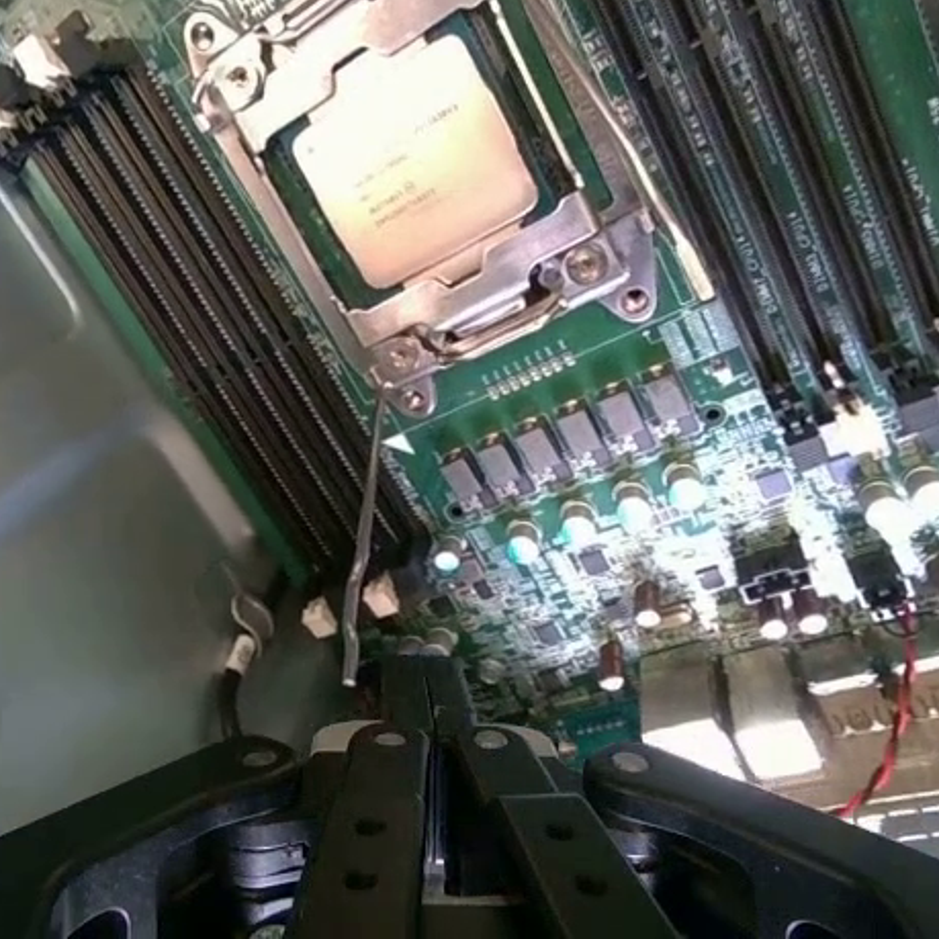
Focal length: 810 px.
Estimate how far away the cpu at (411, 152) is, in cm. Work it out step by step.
True size ≈ 4.3 cm
Endpoints: (320, 204), (498, 104)
Size in the image = √((498 - 320)² + (204 - 104)²) = 204 px
Distance from the camera = focal length · true size / size in the image = 810 · 4.3 / 204 = 17.1 cm
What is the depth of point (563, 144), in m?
0.159
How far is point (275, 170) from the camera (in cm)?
18.3
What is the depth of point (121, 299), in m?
0.212
